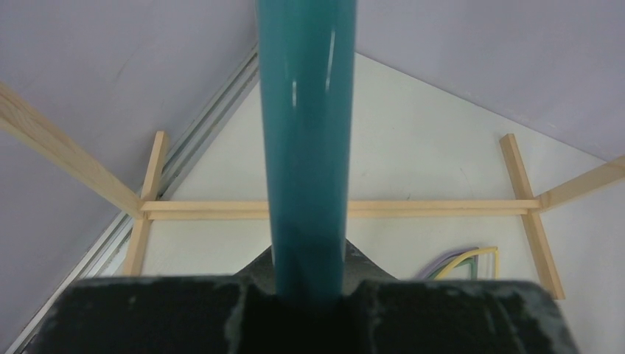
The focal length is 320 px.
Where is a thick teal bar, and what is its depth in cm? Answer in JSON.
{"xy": [306, 27], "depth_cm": 4.9}
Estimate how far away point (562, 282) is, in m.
0.474
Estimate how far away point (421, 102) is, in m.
0.590
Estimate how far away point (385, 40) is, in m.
0.579
